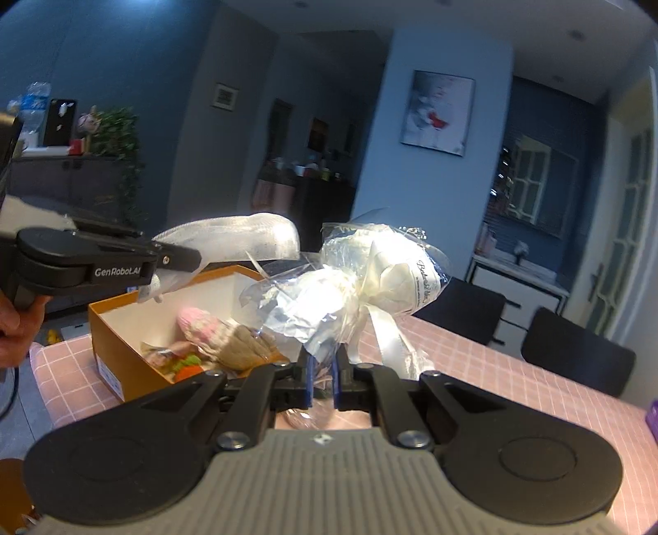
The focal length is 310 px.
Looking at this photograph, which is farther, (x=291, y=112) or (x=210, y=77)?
(x=291, y=112)

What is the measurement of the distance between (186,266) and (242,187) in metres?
2.721

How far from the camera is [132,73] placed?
1.334 metres

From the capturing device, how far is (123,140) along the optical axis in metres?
1.280

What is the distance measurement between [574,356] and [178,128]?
250.4cm

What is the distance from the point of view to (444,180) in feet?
6.022

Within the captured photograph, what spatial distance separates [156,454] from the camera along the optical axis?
46 mm

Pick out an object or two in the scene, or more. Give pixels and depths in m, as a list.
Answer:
- white ribbon (390,337): 0.124 m

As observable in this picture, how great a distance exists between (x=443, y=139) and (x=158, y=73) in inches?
77.34

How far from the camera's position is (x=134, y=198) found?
1486 mm

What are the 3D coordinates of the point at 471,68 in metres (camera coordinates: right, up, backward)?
(0.976, 1.413, -1.556)

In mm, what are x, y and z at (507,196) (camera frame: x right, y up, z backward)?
(1443, 639, -2093)

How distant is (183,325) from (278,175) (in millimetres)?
2811

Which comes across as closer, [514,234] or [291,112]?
[514,234]

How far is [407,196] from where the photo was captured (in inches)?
77.83

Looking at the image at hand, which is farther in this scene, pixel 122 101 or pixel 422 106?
pixel 422 106

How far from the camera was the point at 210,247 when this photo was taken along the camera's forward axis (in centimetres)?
21.7

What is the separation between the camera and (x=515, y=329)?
5.845ft
